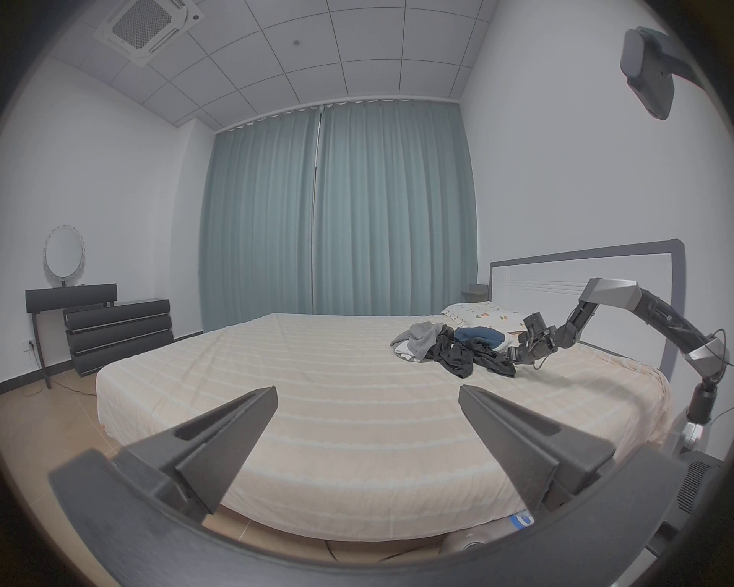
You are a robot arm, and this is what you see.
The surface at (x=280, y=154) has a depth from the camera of 192cm.
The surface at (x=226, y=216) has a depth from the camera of 202cm.
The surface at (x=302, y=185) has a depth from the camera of 193cm.
